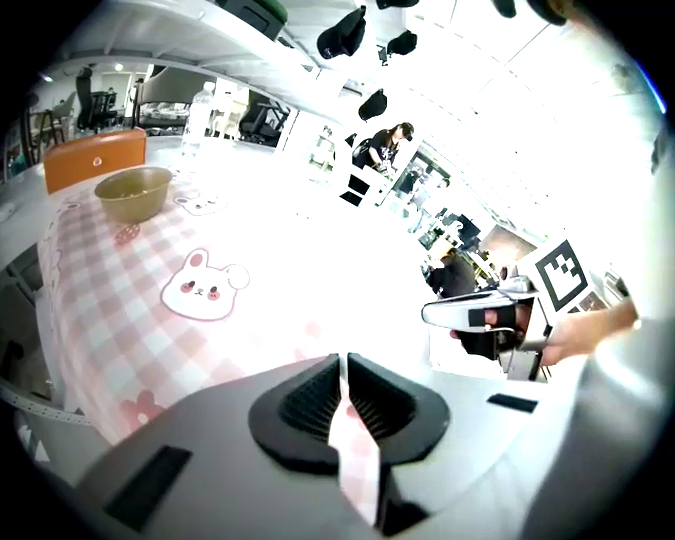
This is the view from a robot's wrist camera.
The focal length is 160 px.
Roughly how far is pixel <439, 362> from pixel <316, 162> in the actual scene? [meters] around 1.860 m
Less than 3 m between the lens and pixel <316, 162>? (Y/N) Y
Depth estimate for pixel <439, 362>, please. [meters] around 0.207 m
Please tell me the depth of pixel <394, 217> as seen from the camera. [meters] around 0.224 m
